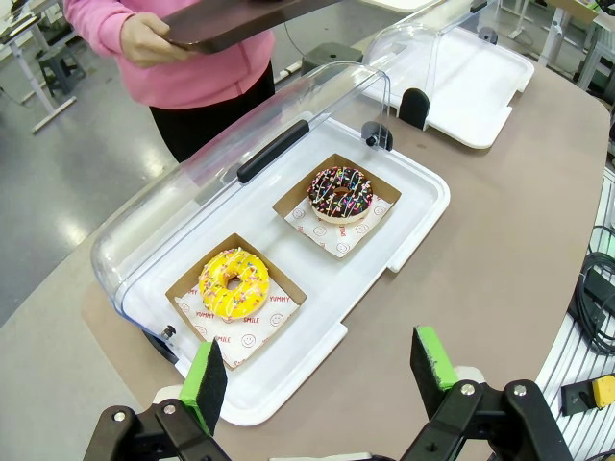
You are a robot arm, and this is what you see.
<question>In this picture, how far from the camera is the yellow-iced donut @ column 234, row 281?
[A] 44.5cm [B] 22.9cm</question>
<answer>A</answer>
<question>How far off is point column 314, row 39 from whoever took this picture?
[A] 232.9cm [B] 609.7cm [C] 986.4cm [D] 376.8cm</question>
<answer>A</answer>
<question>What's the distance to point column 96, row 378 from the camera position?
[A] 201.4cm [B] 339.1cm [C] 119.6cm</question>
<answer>C</answer>
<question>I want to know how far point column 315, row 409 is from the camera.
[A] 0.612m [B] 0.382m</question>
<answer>B</answer>
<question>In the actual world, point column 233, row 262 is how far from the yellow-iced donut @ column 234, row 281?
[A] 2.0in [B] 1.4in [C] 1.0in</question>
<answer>C</answer>
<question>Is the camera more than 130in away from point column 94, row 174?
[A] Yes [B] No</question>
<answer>B</answer>
